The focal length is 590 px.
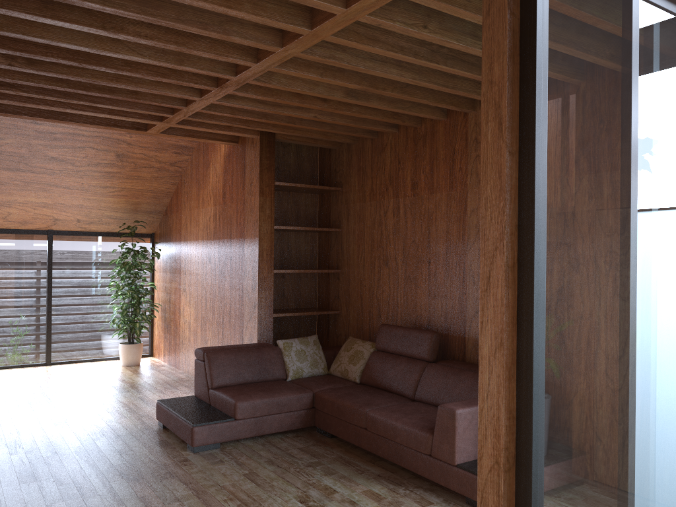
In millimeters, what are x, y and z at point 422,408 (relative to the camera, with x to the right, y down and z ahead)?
(471, 961, 3698)

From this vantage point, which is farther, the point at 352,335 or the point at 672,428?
the point at 352,335

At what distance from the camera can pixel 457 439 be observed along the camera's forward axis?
121 inches

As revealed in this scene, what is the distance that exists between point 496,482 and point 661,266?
30.9 inches

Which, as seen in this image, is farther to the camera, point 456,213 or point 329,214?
point 329,214

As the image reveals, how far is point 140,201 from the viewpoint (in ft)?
22.1

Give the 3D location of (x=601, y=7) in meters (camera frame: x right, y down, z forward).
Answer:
(0.68, -0.67, 1.57)

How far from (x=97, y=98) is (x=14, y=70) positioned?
1.93 feet

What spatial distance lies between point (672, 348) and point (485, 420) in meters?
0.59

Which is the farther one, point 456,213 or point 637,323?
point 456,213

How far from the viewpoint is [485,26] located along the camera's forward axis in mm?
1794

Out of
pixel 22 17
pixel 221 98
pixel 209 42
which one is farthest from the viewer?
pixel 221 98

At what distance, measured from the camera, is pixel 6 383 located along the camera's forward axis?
5.74 m

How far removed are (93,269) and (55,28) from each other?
468 centimetres

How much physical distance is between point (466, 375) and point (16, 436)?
3.11 meters

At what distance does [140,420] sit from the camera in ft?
14.8

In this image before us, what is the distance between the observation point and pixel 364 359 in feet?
14.9

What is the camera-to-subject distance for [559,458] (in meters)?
1.66

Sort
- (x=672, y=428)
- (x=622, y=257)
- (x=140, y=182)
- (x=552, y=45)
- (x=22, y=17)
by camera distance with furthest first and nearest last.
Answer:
(x=140, y=182) → (x=22, y=17) → (x=552, y=45) → (x=622, y=257) → (x=672, y=428)

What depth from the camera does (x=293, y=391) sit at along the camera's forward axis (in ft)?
13.8

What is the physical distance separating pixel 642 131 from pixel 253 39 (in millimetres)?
1923

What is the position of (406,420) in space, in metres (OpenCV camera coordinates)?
(0.35, 0.97, 3.47)

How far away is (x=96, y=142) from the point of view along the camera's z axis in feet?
18.8
